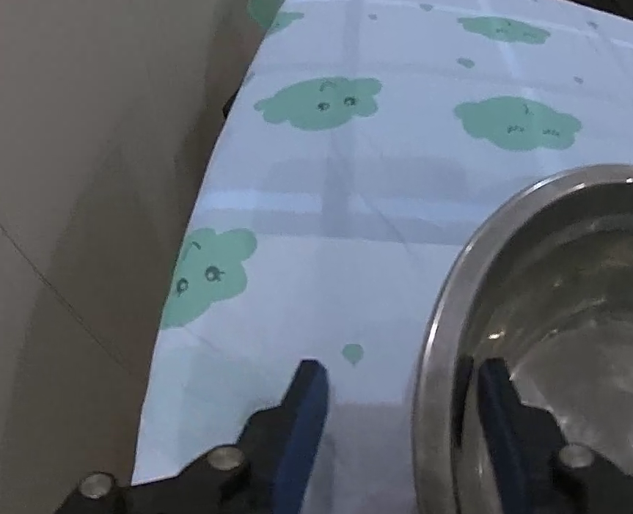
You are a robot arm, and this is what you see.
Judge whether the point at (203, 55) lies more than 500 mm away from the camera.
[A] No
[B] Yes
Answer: B
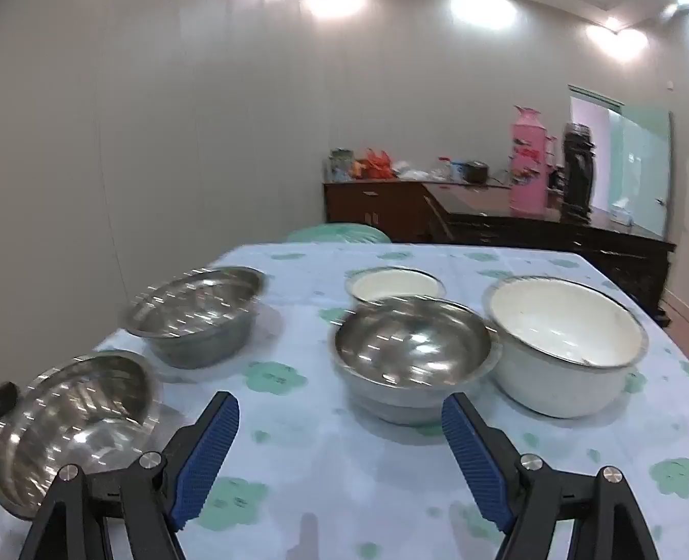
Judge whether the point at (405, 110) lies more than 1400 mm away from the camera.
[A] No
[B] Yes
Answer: B
